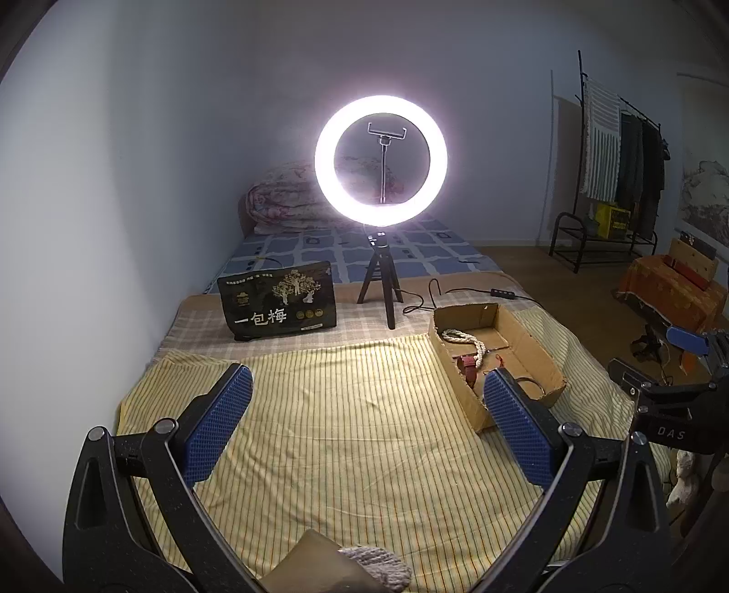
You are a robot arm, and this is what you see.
Q: Which is closer to where the photo was taken from, the point at <369, 85> or the point at <266, 335>?
A: the point at <266, 335>
Q: Is the point at <544, 122> nearer than 3.2 meters to the camera or not?
A: yes
Q: Depth ordering question: the point at <457, 476> in front of the point at <310, 78> relative to the camera?
A: yes
Q: How much distance separates the camera from the point at <483, 271> (meters)?
A: 0.88 meters
Q: need distance the point at <266, 335> to the point at <320, 67>
Answer in meters.
A: 1.61 meters
Q: Give me the depth of the point at <320, 67>. Answer in meters.
A: 1.31 meters
